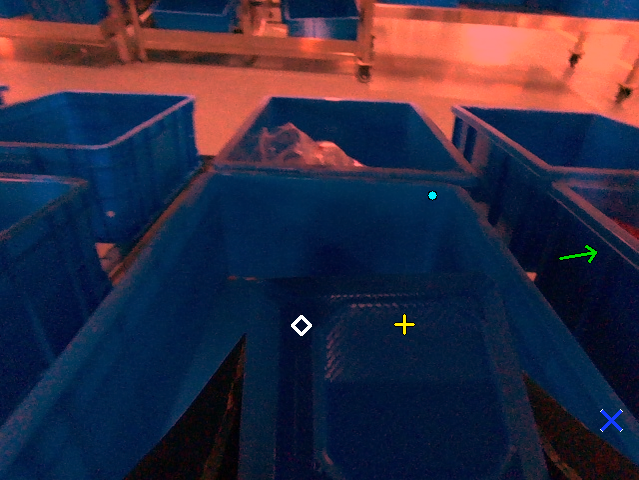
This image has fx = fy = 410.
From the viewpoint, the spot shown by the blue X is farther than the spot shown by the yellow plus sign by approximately 5.9 inches.
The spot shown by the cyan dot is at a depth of 19.7 inches.
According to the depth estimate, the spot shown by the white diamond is 2.6 inches from the camera.
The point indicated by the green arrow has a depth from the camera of 17.3 inches.
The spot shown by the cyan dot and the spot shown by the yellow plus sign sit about 18.0 inches from each other.
